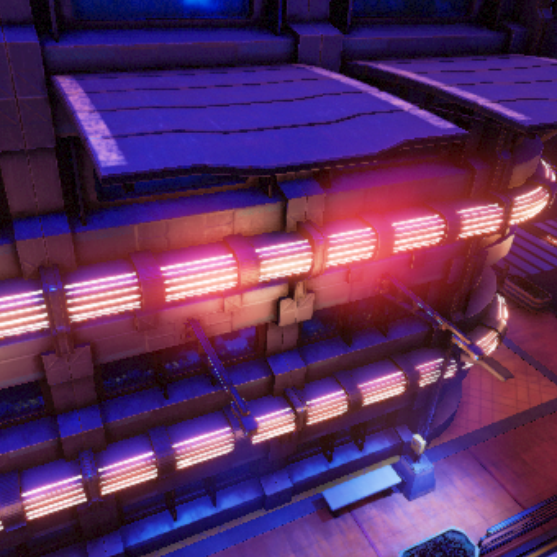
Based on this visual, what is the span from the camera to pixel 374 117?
618 cm

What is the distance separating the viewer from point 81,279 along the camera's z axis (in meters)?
8.91

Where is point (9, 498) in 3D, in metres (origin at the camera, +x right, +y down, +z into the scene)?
(-5.41, 4.40, 10.40)

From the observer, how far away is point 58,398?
36.2 feet

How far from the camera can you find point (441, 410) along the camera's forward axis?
18.8 metres

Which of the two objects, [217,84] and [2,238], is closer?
[217,84]

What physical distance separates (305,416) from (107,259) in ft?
21.0

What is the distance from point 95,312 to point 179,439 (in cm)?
449

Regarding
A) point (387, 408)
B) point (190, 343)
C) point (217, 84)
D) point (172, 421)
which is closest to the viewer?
point (217, 84)

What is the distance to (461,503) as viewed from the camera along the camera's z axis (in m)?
16.5

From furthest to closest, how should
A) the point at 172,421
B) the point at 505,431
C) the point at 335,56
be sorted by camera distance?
the point at 505,431
the point at 172,421
the point at 335,56

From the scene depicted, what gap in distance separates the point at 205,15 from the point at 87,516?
1131 centimetres

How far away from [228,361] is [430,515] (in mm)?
8332

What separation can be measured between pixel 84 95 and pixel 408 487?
1482 centimetres

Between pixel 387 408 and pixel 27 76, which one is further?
pixel 387 408

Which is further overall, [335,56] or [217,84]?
[335,56]

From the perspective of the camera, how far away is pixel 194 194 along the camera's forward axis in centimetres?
1015

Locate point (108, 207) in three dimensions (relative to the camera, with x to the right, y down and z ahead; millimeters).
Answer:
(-3136, -1317, 9505)

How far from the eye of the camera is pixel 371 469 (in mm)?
17391

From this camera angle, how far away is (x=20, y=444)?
1079 cm

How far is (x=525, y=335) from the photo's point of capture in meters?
24.1

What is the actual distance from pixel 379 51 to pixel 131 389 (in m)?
8.86

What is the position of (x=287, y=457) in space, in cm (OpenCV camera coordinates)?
(24, 545, 1612)
